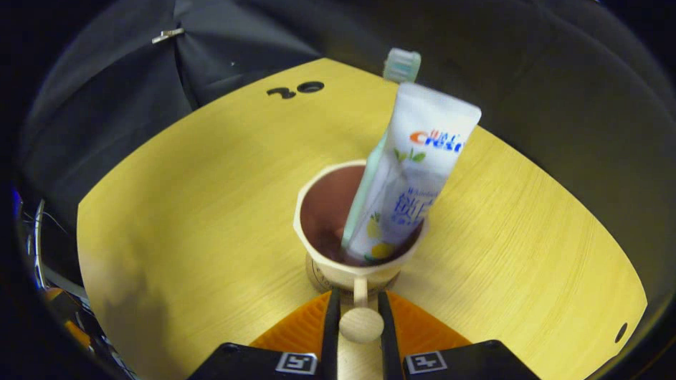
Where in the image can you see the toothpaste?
(413, 171)

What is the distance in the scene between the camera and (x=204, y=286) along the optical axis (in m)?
0.208

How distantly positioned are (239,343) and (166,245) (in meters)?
0.174

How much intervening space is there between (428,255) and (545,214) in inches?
8.05

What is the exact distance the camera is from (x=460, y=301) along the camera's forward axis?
18.2cm

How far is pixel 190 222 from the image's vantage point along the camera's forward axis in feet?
0.854

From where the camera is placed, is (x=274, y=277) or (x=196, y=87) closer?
(x=274, y=277)

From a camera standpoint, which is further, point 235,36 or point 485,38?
point 235,36

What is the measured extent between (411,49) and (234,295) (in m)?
0.471

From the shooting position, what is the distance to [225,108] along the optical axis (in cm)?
42.7

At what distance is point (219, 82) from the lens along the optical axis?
0.658 metres

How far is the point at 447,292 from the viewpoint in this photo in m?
0.190

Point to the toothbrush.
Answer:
[403,64]

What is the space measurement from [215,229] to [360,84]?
407 millimetres

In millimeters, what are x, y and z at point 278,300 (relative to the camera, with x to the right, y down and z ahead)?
(-61, 124, 200)

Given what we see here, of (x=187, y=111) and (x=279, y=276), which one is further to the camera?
(x=187, y=111)

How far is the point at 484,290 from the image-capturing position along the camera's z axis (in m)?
0.185

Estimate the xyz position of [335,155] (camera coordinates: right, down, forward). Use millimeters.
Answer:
(-4, -53, 313)

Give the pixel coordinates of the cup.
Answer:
[327,272]

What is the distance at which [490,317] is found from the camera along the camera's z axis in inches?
6.46
